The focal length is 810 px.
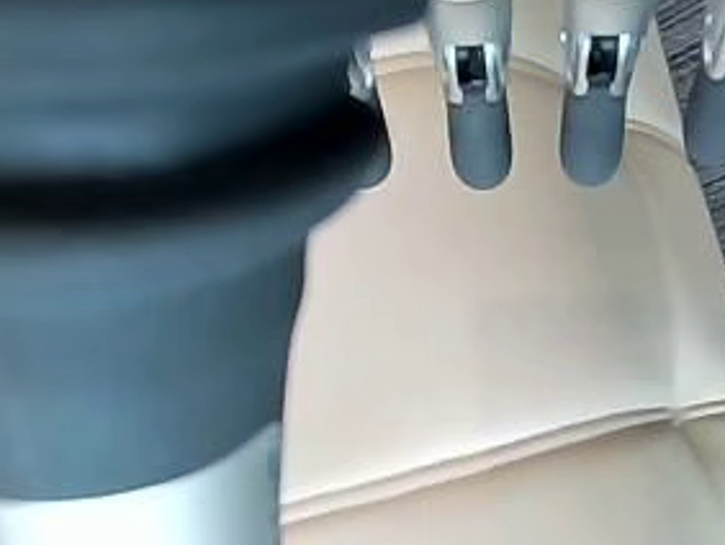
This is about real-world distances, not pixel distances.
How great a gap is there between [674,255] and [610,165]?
330 millimetres

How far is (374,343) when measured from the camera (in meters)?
0.345

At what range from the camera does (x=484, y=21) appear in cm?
14.2

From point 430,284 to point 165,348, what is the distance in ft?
0.955

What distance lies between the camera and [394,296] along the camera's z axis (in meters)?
0.345

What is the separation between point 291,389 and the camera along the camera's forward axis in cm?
36.0

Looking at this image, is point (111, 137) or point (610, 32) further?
point (610, 32)

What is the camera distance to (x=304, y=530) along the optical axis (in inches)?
13.77

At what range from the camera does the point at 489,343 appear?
335 millimetres

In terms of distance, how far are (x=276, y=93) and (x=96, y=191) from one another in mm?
13

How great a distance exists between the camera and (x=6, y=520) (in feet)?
0.206

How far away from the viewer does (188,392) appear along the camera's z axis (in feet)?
0.191

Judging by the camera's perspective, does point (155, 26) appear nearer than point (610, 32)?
Yes

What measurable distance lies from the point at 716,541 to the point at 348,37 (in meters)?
0.378

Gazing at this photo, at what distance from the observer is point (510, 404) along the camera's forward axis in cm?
32.7

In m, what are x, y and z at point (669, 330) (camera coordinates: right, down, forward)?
(0.170, 0.032, 0.429)

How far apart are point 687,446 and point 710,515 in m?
0.035

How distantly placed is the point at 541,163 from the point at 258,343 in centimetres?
32.6

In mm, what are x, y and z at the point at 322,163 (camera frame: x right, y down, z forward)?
(-3, -8, 59)

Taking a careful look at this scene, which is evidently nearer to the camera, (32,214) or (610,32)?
(32,214)

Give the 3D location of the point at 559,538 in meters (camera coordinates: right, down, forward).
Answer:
(0.080, 0.107, 0.312)
